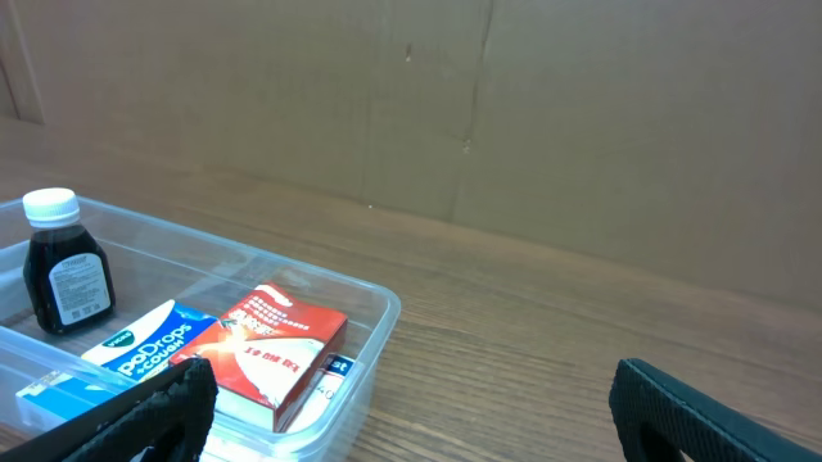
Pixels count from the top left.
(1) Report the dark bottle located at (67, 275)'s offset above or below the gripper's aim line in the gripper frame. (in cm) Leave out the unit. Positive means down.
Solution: 9.2
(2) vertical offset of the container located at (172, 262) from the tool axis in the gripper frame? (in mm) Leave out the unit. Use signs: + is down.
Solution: 93
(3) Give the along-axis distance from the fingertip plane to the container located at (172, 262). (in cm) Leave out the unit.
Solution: 22.2
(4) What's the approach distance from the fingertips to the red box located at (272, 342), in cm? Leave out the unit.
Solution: 13.3
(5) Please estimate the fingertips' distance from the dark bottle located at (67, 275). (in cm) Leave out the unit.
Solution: 34.2
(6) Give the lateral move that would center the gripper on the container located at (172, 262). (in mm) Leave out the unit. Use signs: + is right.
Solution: -192
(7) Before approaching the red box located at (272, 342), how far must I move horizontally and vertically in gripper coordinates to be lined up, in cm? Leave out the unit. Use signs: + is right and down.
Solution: -8.4, 9.9
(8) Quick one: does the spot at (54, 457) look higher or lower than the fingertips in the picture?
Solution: lower
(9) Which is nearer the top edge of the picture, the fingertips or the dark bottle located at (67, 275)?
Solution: the dark bottle located at (67, 275)
